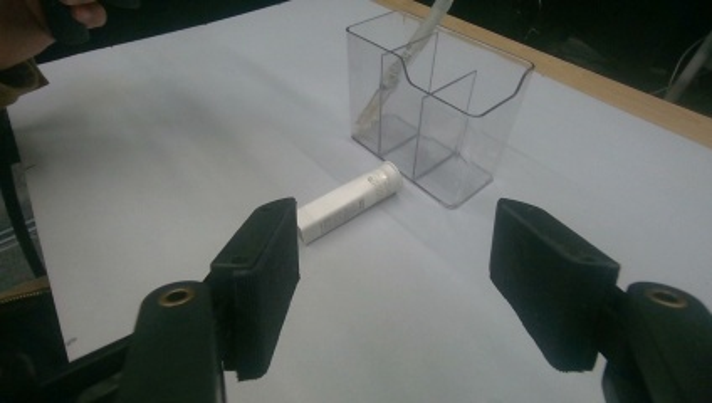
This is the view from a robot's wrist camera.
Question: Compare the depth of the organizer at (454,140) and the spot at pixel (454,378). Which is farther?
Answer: The organizer at (454,140)

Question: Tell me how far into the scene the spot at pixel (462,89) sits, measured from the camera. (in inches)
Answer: 11 inches

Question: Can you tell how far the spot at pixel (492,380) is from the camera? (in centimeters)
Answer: 20 centimeters

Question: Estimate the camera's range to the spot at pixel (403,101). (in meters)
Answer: 0.26 meters

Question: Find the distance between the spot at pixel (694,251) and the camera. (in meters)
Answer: 0.26 meters

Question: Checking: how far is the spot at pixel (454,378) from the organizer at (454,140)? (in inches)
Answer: 6 inches

